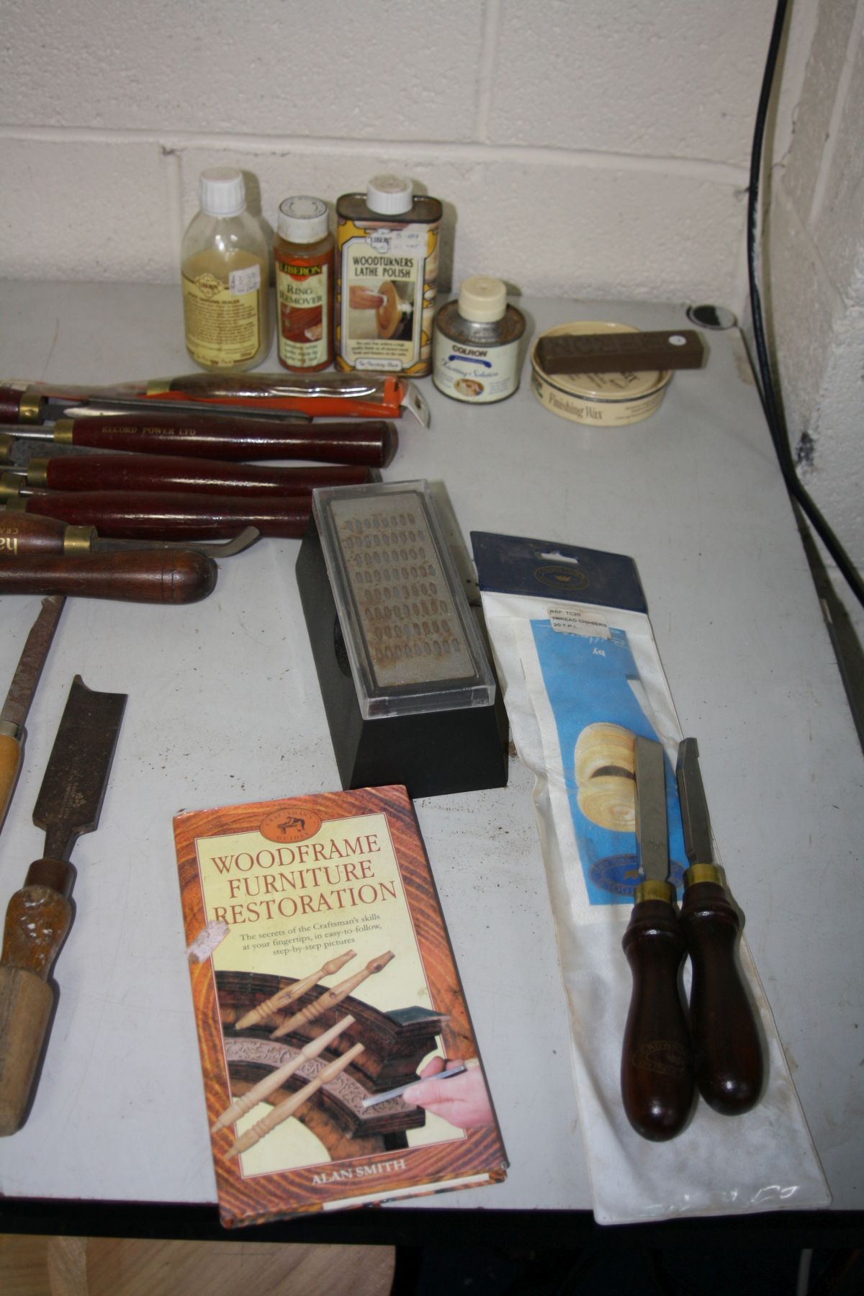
**Do you know how wide the book cover with wood grain is in mm? Reply in plain English.**
The physical width of the book cover with wood grain comes out to 137mm.

**Width of the clear plastic bottle with white cap seen at (225, 276) greater than 26mm? (yes/no)**
yes

**How long would the clear plastic bottle with white cap seen at (225, 276) be if I held it up to a ruler in mm? Reply in plain English.**
Judging from the image, the clear plastic bottle with white cap seen at (225, 276) is about 147mm long.

